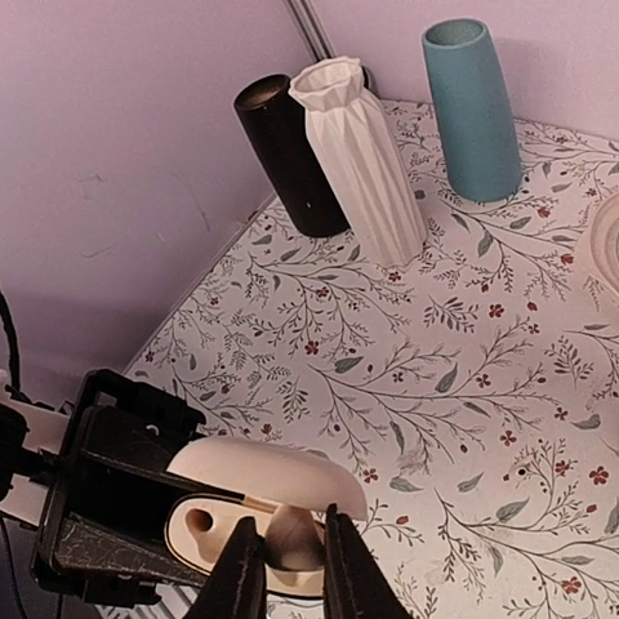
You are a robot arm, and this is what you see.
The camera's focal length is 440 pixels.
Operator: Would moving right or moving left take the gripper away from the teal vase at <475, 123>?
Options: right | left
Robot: left
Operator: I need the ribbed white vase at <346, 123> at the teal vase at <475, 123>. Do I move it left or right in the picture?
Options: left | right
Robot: right
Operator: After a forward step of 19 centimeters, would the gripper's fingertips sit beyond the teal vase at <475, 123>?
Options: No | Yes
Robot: No
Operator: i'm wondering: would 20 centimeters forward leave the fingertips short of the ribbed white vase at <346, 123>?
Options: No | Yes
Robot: Yes
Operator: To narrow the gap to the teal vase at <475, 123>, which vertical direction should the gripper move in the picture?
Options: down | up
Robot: up
